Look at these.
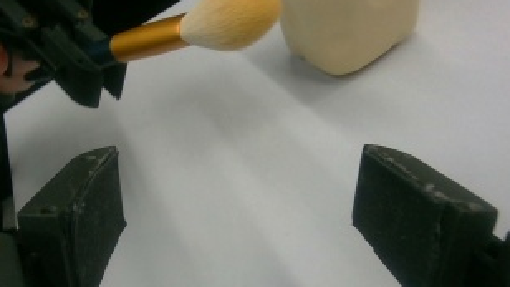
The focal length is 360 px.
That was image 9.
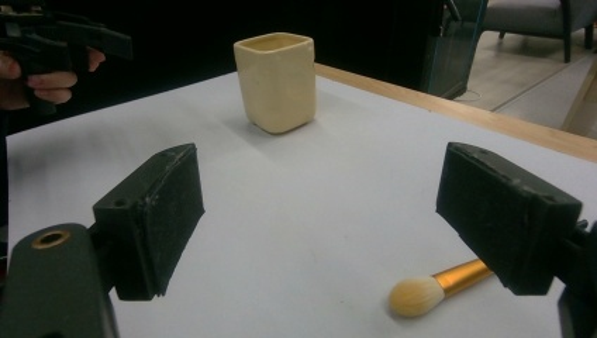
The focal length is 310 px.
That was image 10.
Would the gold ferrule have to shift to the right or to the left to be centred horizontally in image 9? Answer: right
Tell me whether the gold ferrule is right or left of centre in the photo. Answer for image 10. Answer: right
